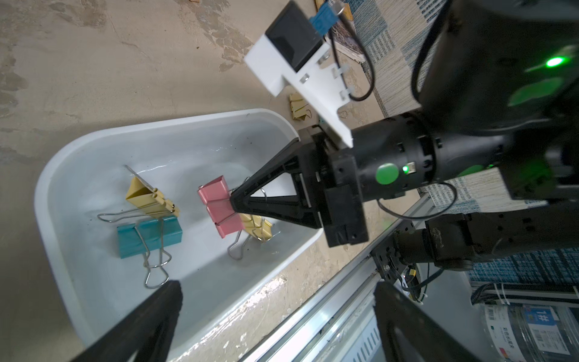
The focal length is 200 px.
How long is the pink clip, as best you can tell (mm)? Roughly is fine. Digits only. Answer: 48
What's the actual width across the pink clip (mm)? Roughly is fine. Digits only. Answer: 21
